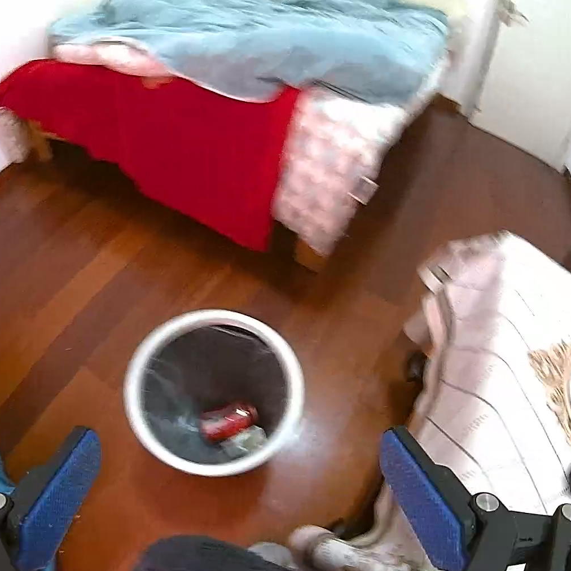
Between the red blanket at (202, 153) and the round white-rimmed trash bin at (206, 359), the distance is 477 mm.
The span of the round white-rimmed trash bin from edge to edge is 250 mm.
